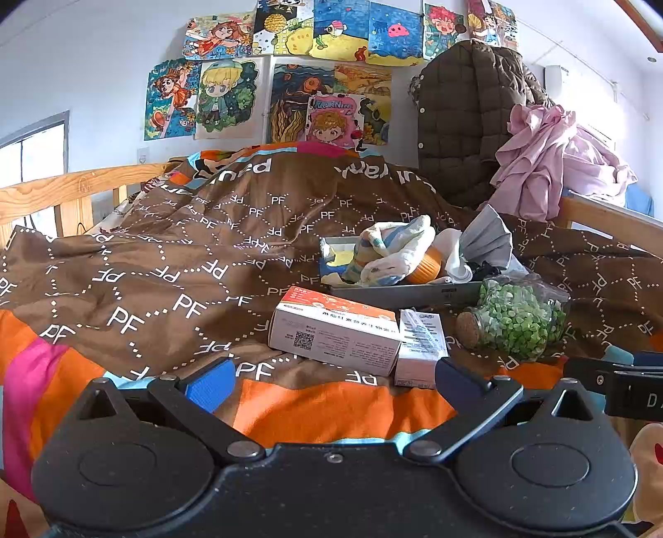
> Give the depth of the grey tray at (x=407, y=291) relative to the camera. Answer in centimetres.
42.1 centimetres.
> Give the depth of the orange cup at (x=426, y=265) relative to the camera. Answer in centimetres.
42.6 centimetres.
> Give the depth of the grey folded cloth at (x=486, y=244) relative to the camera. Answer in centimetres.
45.4 centimetres.
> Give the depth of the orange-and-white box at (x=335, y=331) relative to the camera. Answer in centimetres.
29.9 centimetres.
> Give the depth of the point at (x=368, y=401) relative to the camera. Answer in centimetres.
24.7 centimetres.
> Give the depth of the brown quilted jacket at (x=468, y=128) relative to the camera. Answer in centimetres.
87.7 centimetres.
